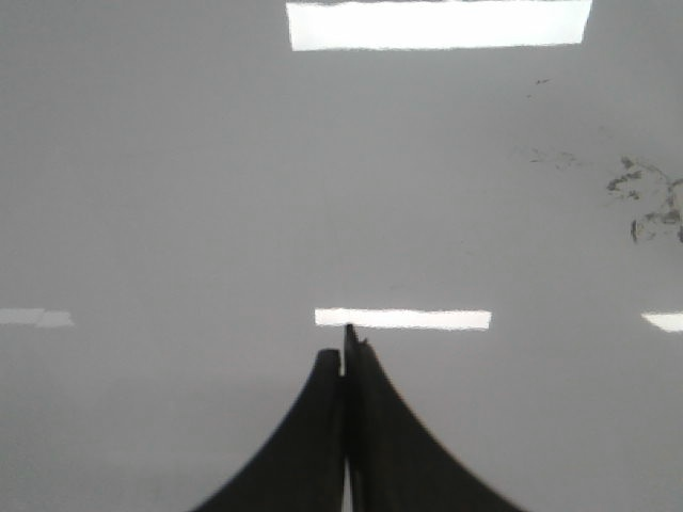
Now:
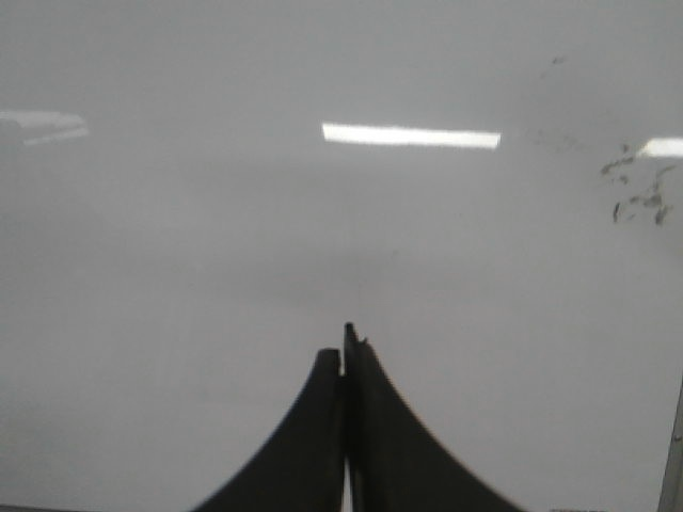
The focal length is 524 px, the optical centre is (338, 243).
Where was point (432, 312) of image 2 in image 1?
[440, 355]
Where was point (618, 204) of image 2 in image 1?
[634, 222]
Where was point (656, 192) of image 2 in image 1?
[672, 207]
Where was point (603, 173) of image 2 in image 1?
[610, 190]
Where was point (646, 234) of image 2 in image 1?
[672, 253]
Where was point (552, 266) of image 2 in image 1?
[573, 294]
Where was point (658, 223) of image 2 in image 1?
[681, 241]
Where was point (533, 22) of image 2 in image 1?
[511, 51]
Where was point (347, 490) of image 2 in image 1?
on the gripper
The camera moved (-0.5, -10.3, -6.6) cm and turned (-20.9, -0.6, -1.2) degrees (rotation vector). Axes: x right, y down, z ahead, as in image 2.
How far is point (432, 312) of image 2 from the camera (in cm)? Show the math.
In image 1: (440, 355)
Lens distortion: small
With the camera's turn undone = (440, 355) rotated by (20.9, 0.6, 1.2) degrees = (444, 164)
Parallax in y = 164 - 312 = -148 px
Pixels from centre = 164 - 243 = -79 px
Depth = (focal length * move down - pixels from centre * move ahead) / parallax = (524 * (-10.3) - (-79) * (-6.6)) / (-148) = (-5397.2 - 521.4) / (-148) = -5918.6 / (-148) = 40.0 cm
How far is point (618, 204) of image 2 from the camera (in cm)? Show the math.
In image 1: (634, 222)
Lens distortion: small
With the camera's turn undone = (634, 222) rotated by (20.9, 0.6, 1.2) degrees = (669, 25)
Parallax in y = 25 - 204 = -179 px
Pixels from centre = 25 - 243 = -218 px
Depth = (focal length * move down - pixels from centre * move ahead) / parallax = (524 * (-10.3) - (-218) * (-6.6)) / (-179) = (-5397.2 - 1438.8) / (-179) = -6836 / (-179) = 38.2 cm
